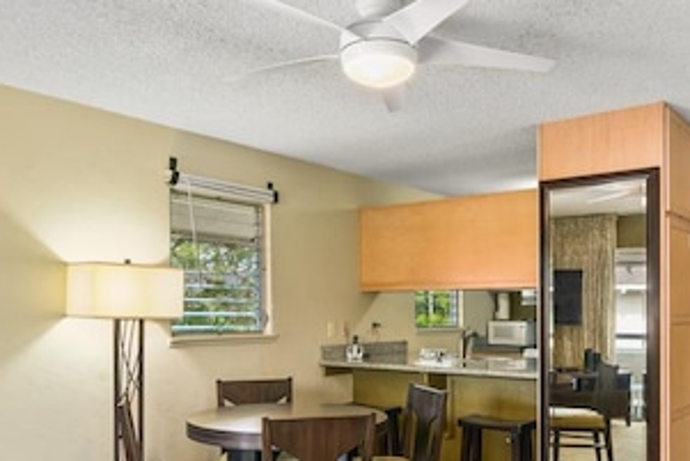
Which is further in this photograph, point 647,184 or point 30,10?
point 647,184

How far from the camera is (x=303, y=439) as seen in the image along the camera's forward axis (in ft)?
9.33

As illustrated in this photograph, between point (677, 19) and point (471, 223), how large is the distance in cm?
242

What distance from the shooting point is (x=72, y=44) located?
10.4ft

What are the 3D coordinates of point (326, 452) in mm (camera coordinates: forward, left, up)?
(2871, 70, -946)

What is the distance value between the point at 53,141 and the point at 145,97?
548mm

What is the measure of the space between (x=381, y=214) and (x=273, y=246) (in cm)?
101

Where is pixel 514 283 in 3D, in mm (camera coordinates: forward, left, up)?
(4637, -1169, -369)

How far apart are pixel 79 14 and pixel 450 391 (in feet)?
10.4

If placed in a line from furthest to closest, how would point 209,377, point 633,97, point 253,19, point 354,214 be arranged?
1. point 354,214
2. point 209,377
3. point 633,97
4. point 253,19

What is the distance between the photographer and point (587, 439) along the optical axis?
12.6ft

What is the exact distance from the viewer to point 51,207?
3896mm

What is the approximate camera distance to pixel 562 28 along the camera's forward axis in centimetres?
284

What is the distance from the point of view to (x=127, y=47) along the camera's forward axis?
3.19 m

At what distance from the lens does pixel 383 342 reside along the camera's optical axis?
19.3 feet

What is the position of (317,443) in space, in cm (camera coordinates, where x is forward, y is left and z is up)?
(286, 11, -90)

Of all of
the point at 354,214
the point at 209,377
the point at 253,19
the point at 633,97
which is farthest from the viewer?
the point at 354,214

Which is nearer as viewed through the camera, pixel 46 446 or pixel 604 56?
pixel 604 56

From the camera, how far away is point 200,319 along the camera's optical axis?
15.1 ft

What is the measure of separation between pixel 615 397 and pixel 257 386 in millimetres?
2159

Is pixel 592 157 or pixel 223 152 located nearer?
pixel 592 157

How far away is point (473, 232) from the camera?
4.96 m

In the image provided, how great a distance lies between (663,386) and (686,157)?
136 centimetres
